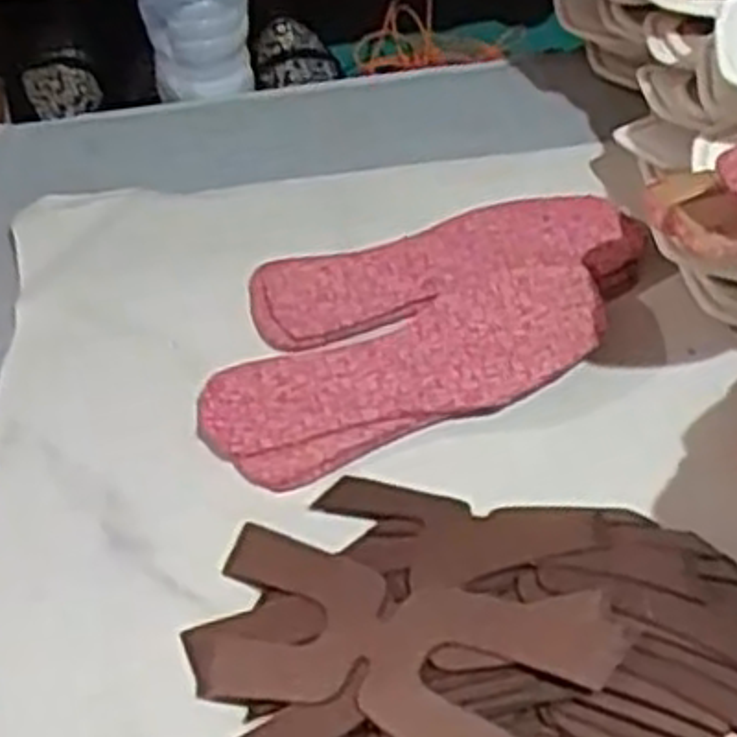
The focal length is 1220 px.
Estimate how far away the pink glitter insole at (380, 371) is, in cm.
70.0
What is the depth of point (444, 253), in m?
0.76
